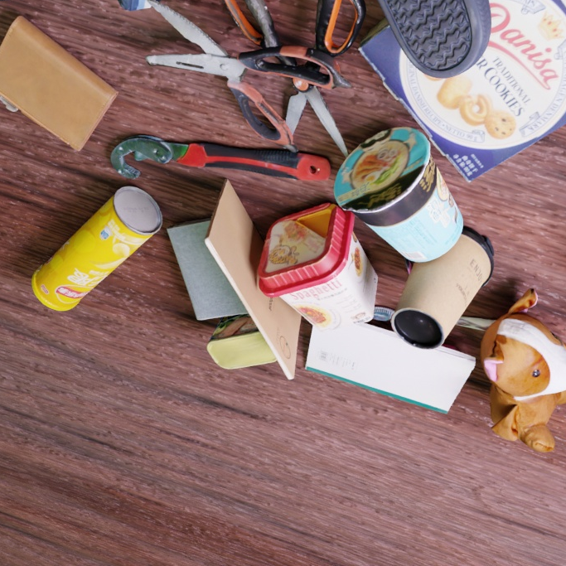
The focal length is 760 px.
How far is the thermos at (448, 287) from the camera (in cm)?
85.2
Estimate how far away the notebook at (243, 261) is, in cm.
89.9
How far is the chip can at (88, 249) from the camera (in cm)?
98.7
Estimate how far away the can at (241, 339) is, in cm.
99.8
